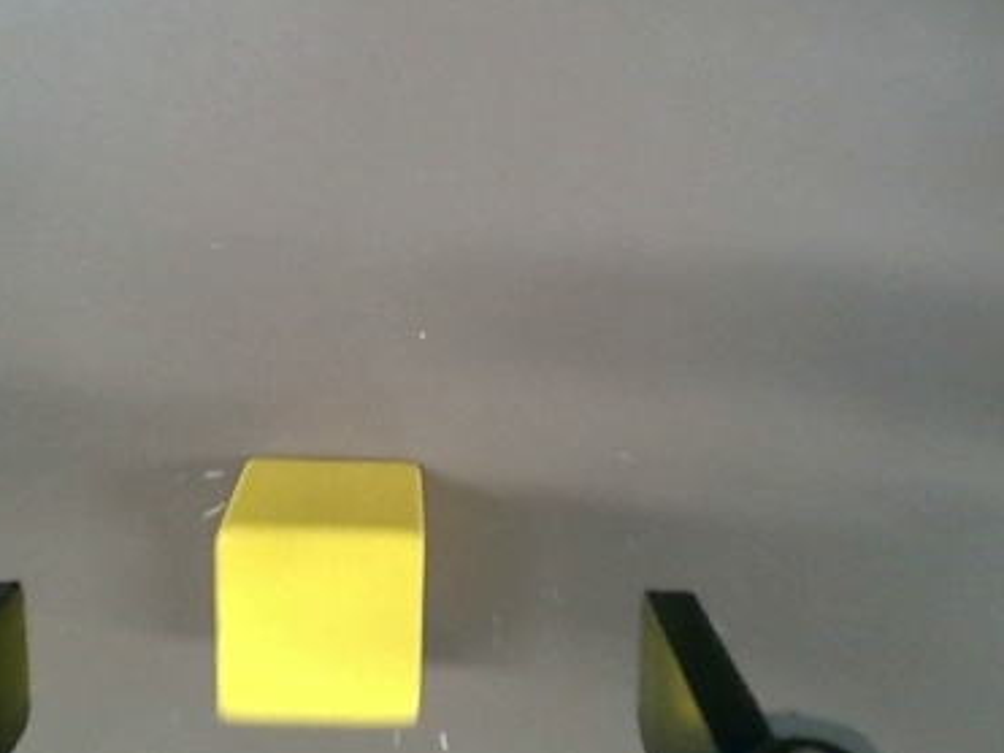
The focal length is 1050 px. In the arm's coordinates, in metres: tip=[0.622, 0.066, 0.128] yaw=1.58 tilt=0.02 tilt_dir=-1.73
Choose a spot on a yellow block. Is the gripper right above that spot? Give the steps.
Yellow block: at (320, 591)
Spot straight below the gripper: (380, 397)
Error right in the image ≈ -0.012 m
Error up in the image ≈ -0.034 m
Image right, in the arm's axes = (cos(yaw), sin(yaw)) = (cos(1.58), sin(1.58)) = (-0.009, 1.000)
Image up, in the arm's axes = (-sin(yaw), cos(yaw)) = (-1.000, -0.009)
Move = error right * image right + error up * image up = -0.012 * (-0.009, 1.000) + (-0.034) * (-1.000, -0.009) = (0.034, -0.012) m
Target = tip + move = (0.622, 0.066) + (0.034, -0.012) = (0.656, 0.054) m
Distance to move = sqrt(0.034^2 + (-0.012)^2) = 0.036 m
Lined up (within 0.02 m)? 0.036 >= 0.02, so no
